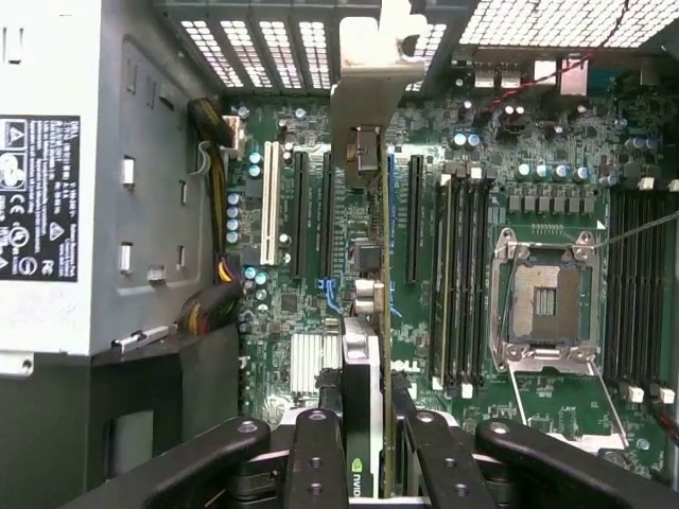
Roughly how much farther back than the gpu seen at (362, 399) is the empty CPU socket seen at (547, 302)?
From the camera, the empty CPU socket seen at (547, 302) is more distant than the gpu seen at (362, 399) by 168mm.
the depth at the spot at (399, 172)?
The spot at (399, 172) is at a depth of 300mm.
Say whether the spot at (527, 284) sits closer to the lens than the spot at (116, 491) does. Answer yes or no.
No.
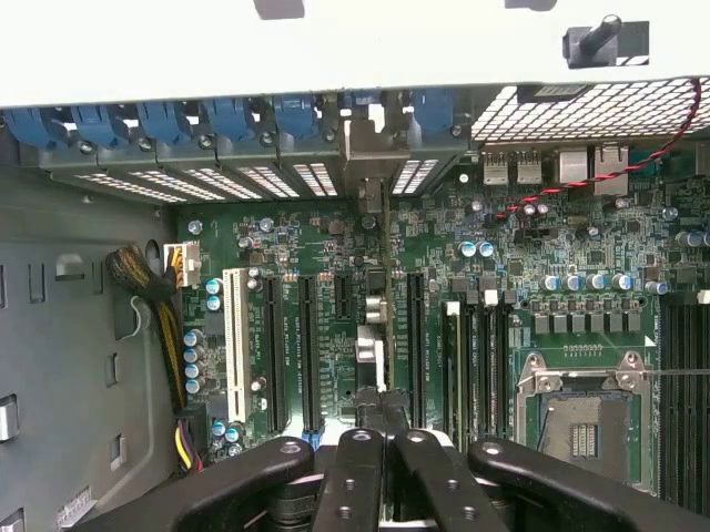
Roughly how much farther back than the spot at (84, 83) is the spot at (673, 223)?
From the camera, the spot at (673, 223) is more distant than the spot at (84, 83) by 144mm.
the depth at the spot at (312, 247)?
The spot at (312, 247) is at a depth of 252mm.
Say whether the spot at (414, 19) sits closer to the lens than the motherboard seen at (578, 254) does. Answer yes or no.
Yes.
